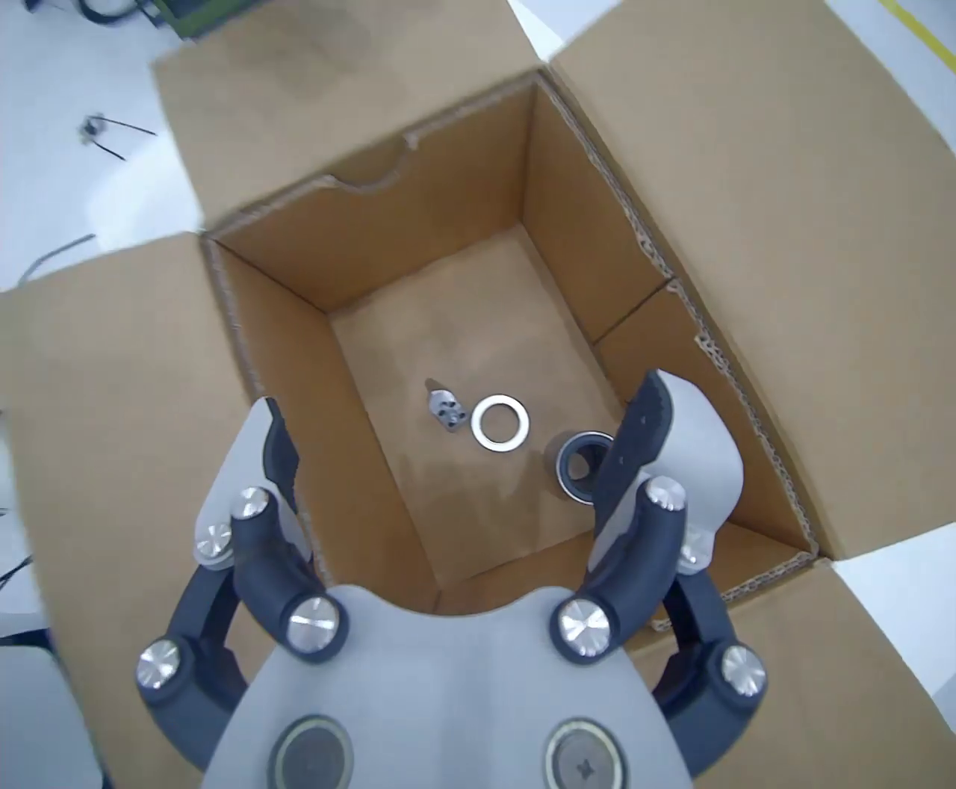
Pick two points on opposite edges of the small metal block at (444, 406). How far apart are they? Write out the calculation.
Actual size ~ 4.3 cm
Opposite edges: (429, 390), (461, 424)
Size in pixels = sqrt((461 - 429)**2 + (424 - 390)**2) = 47 px
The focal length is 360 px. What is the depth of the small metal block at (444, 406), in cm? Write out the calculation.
Depth = focal length * actual size / size in pixels = 360 * 4.3 / 47 = 32.9 cm
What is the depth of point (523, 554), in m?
0.319
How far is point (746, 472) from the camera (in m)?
0.186
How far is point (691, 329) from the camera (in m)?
0.185
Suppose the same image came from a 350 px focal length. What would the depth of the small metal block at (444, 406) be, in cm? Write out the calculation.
Depth = focal length * actual size / size in pixels = 350 * 4.3 / 47 = 32.0 cm
